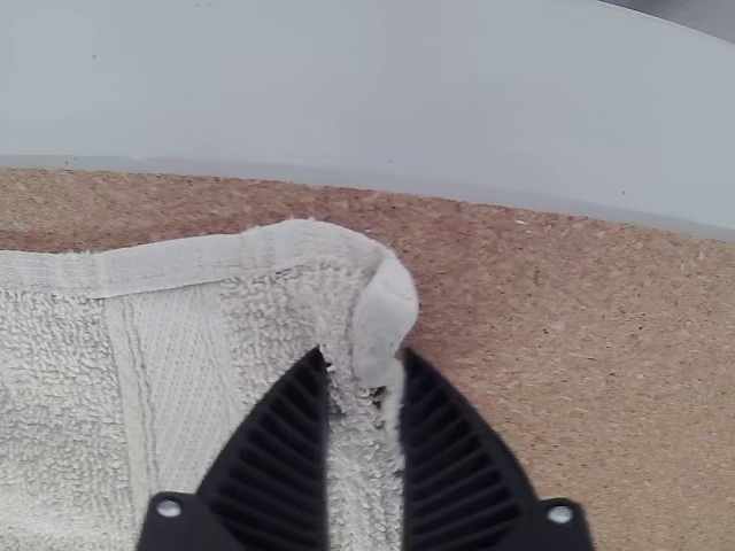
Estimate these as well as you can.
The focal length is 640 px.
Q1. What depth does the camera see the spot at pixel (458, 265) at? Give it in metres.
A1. 0.124 m

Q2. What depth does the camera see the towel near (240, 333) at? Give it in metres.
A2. 0.123 m

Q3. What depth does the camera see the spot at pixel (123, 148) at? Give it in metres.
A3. 0.122 m

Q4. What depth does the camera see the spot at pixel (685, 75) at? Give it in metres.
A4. 0.129 m

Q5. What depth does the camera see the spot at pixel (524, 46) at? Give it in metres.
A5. 0.127 m

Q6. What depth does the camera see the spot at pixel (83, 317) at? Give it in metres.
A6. 0.121 m

